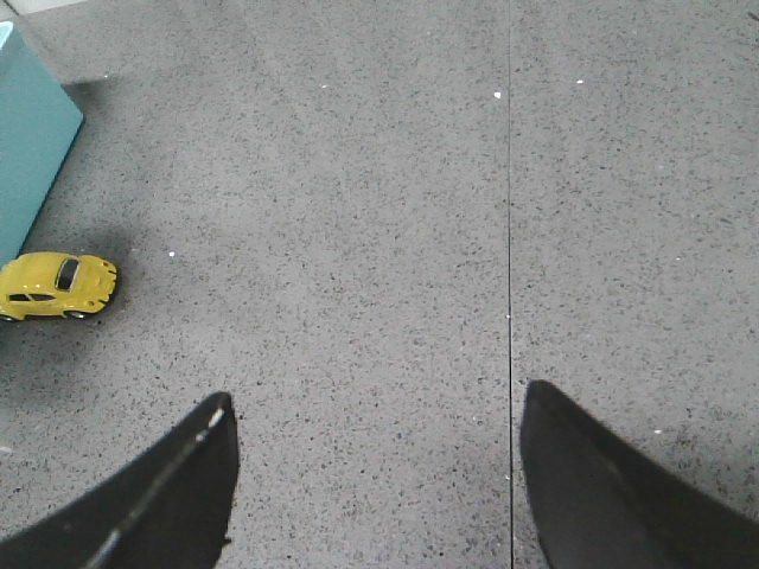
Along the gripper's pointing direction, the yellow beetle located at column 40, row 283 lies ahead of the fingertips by 29.4 cm.
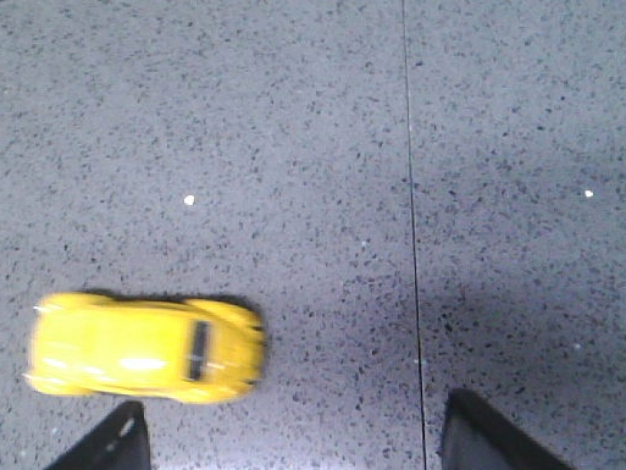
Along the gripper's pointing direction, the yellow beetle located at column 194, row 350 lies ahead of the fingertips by 13.3 cm.
